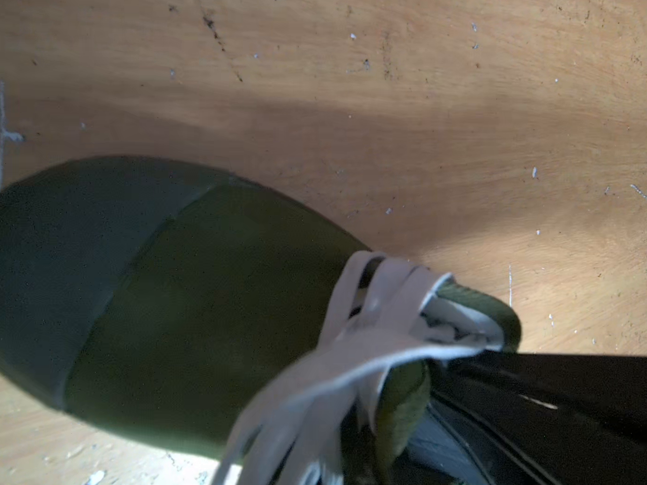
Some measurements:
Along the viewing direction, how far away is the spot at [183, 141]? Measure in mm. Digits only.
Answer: 150
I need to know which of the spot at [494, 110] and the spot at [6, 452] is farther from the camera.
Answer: spot at [494, 110]
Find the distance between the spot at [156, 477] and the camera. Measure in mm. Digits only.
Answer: 152
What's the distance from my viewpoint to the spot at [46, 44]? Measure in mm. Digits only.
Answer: 134
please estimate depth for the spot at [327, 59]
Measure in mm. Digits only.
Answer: 169
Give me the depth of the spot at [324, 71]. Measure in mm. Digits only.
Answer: 169
